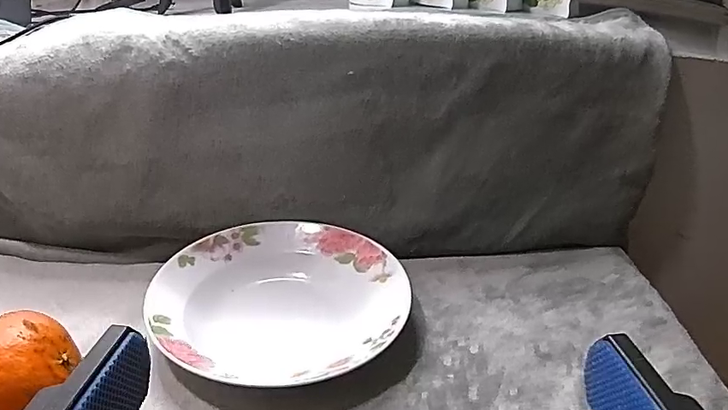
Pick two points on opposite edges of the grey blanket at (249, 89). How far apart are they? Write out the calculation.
Physical size: about 16.1 cm
Opposite edges: (249, 13), (249, 221)
Apparent size = 221 - 13 = 208 px
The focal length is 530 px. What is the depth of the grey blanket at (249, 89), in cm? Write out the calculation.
Distance from the camera = focal length * physical size / apparent size = 530 * 16.1 / 208 = 41.0 cm
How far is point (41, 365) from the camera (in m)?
0.240
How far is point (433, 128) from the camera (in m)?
0.394
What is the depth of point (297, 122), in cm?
38.2
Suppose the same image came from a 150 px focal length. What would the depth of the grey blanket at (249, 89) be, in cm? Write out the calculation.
Distance from the camera = focal length * physical size / apparent size = 150 * 16.1 / 208 = 11.6 cm
